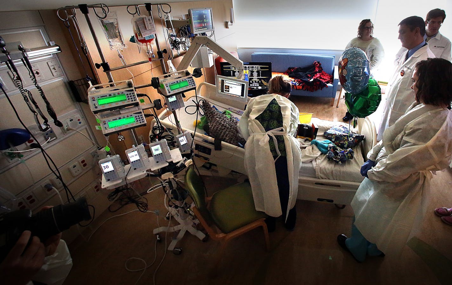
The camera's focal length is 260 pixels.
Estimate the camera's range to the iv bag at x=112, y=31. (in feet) Approx. 8.2 feet
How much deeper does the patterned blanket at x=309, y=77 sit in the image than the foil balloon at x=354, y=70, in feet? Approx. 9.0 feet
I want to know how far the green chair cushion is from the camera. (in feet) Approx. 7.2 feet
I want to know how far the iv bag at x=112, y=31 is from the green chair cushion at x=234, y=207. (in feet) Approx. 6.6 feet
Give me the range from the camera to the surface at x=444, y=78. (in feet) Approx. 5.2 feet
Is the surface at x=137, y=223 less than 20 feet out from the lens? Yes
